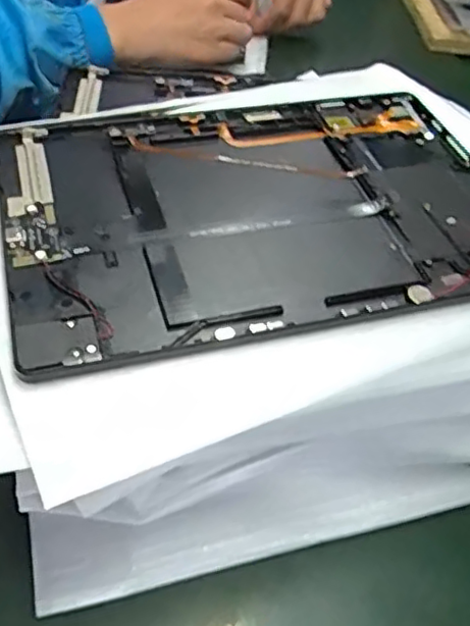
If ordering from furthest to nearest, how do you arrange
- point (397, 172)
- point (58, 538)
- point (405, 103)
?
point (405, 103) → point (397, 172) → point (58, 538)

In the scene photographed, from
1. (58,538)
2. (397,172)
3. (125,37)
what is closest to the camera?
(58,538)

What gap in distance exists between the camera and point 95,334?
24.3cm

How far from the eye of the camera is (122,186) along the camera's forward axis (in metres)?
0.30

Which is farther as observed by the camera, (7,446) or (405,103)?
(405,103)

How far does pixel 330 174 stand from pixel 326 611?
0.651 feet

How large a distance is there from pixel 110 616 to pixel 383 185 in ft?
0.75

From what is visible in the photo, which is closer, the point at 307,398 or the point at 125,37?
the point at 307,398

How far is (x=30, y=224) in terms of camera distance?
0.28 meters

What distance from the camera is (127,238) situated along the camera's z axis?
0.920ft

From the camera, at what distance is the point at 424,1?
25.45 inches

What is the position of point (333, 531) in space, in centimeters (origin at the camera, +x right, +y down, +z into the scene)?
(4.4, 9.9, 30.4)

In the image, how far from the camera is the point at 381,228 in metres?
0.30

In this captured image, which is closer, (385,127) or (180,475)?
(180,475)

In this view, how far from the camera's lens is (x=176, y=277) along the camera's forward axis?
0.27 metres

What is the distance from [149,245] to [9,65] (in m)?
0.28

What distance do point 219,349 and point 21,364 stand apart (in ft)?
0.23

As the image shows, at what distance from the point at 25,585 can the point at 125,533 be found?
0.05 metres

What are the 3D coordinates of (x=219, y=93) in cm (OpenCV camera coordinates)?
(-1.0, -13.7, 39.9)

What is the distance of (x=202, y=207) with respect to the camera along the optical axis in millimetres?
297

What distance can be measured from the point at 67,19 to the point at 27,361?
0.37 metres

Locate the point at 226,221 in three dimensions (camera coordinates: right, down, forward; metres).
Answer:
(-0.004, -0.042, 0.292)

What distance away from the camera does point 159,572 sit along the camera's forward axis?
28.9 cm
